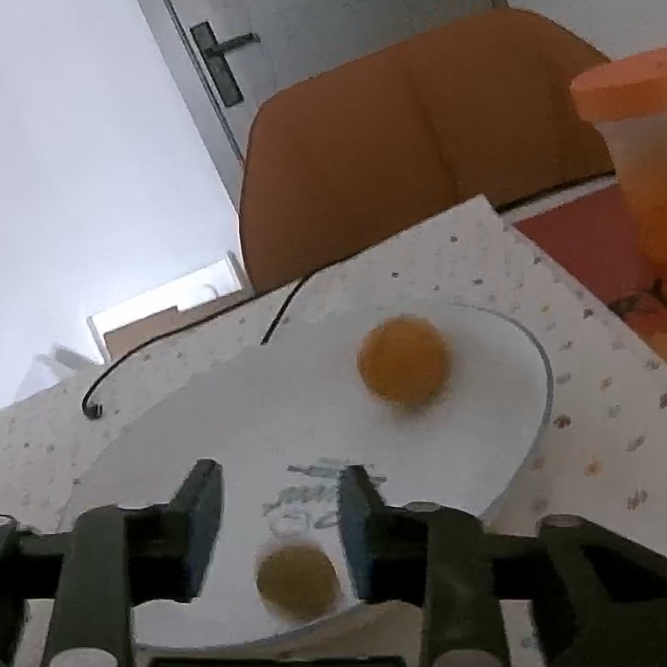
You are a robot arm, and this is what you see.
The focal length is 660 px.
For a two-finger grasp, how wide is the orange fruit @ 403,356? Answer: 4.2 centimetres
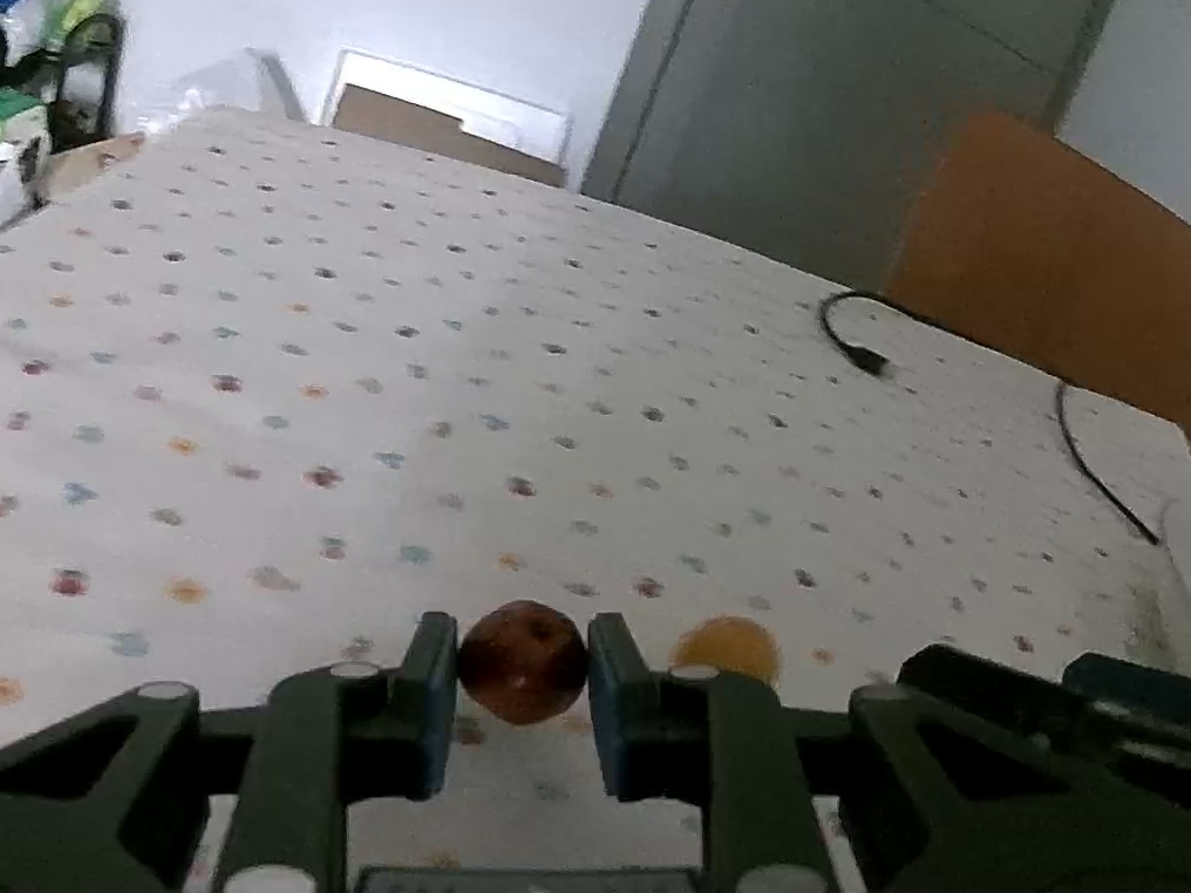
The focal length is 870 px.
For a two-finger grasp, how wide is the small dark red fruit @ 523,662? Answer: 2.1 centimetres
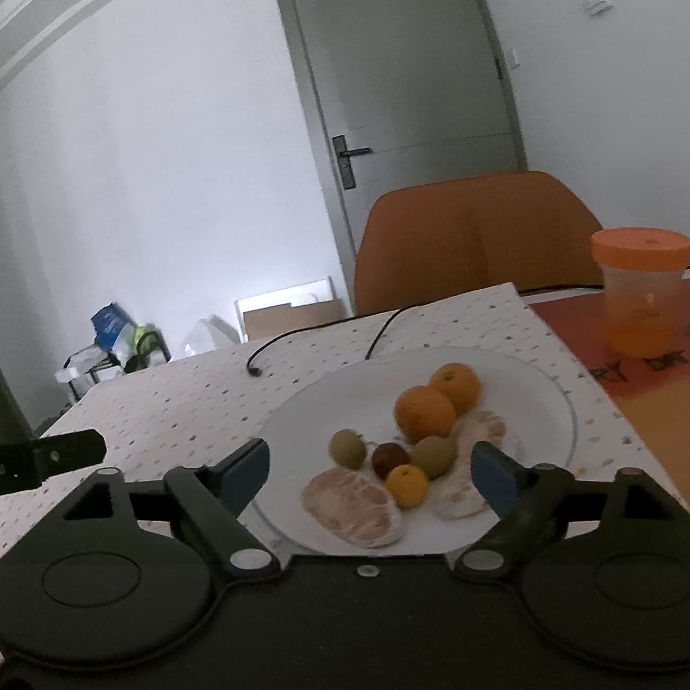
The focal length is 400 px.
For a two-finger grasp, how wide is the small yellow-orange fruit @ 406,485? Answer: 2.2 centimetres
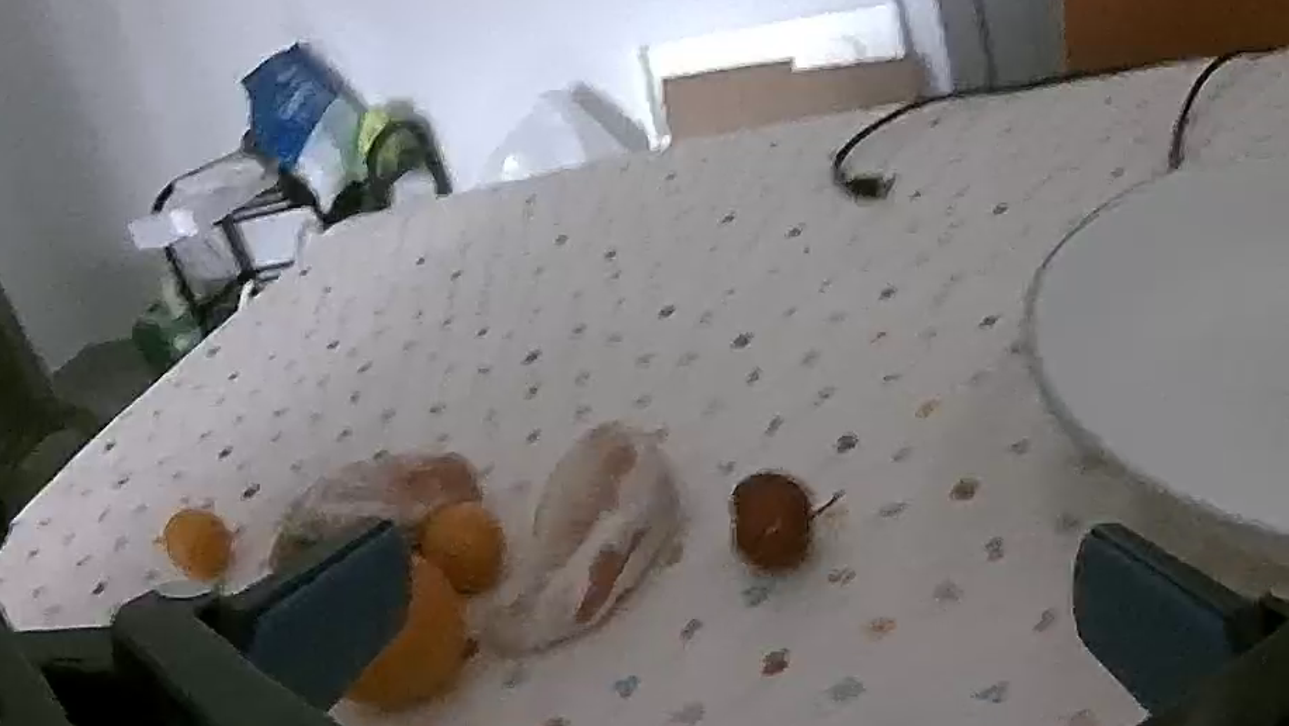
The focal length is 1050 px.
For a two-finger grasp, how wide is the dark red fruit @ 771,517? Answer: 2.2 centimetres
